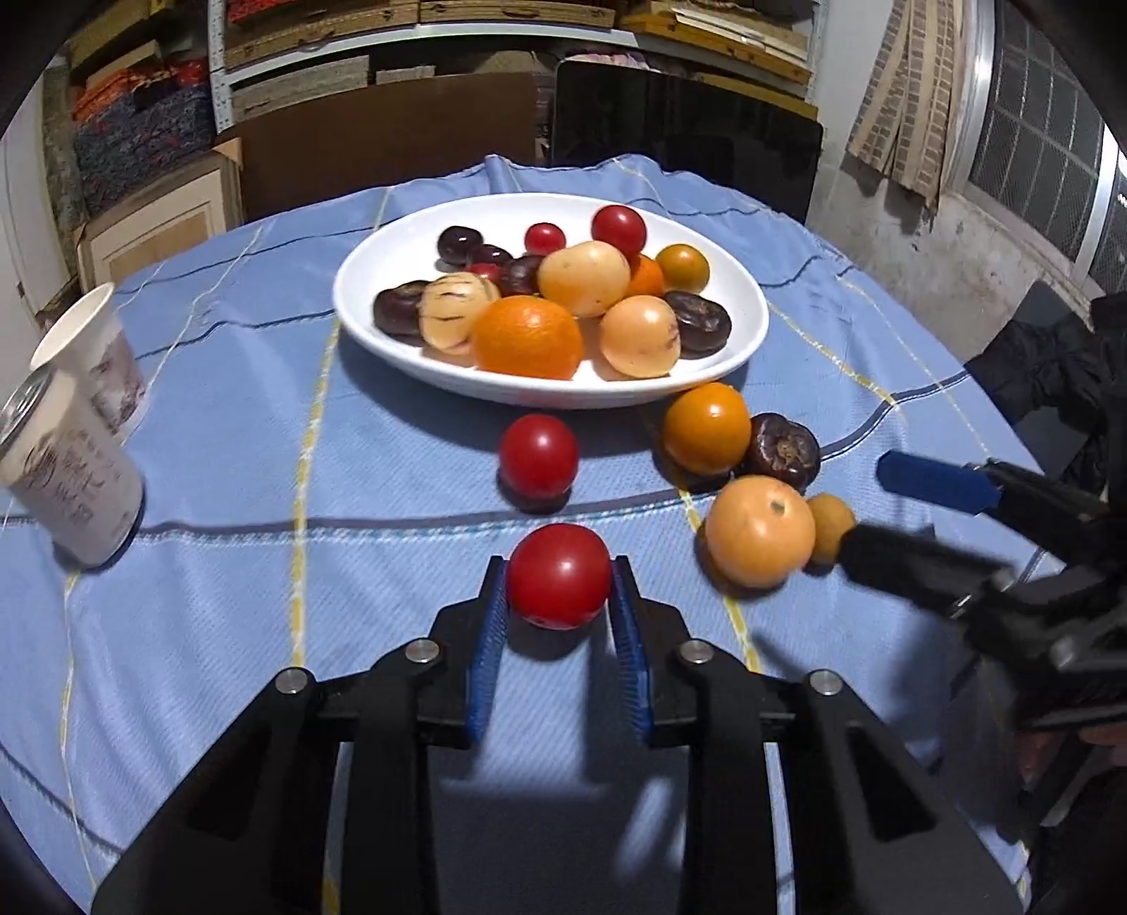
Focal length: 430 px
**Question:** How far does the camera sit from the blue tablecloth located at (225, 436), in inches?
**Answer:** about 6.9 inches

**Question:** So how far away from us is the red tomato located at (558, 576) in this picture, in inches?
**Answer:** about 4.3 inches

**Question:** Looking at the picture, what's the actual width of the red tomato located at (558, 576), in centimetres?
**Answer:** about 2.8 centimetres

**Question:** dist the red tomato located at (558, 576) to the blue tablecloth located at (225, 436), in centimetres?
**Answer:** about 18.9 centimetres

